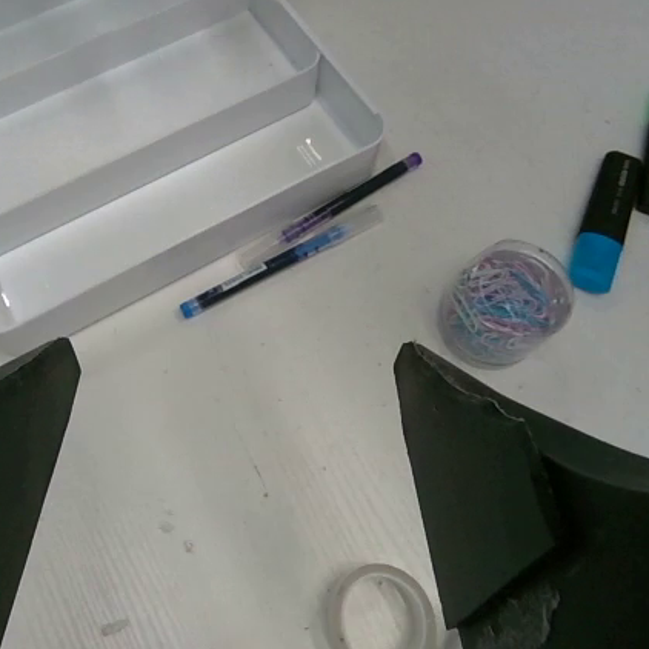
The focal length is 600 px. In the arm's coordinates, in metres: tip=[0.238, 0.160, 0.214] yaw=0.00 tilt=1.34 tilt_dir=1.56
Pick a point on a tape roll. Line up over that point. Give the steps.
Tape roll: pixel (380, 612)
Where the gripper would land: (242, 479)
Gap right in the image ≈ 0.071 m
Gap up in the image ≈ -0.065 m
Image right, in the arm's axes = (cos(yaw), sin(yaw)) = (cos(0.00), sin(0.00)) = (1.000, 0.000)
Image up, in the arm's axes = (-sin(yaw), cos(yaw)) = (0.000, 1.000)
Move = gap right × image right + gap up × image up = 0.071 × (1.000, 0.000) + (-0.065) × (0.000, 1.000) = (0.071, -0.065) m
Goal = tip + move = (0.238, 0.160) + (0.071, -0.065) = (0.309, 0.095) m
Length of the move = √(0.071² + (-0.065)²) = 0.096 m
Lined up already (within 0.02 m)? 0.096 ≥ 0.02, so no
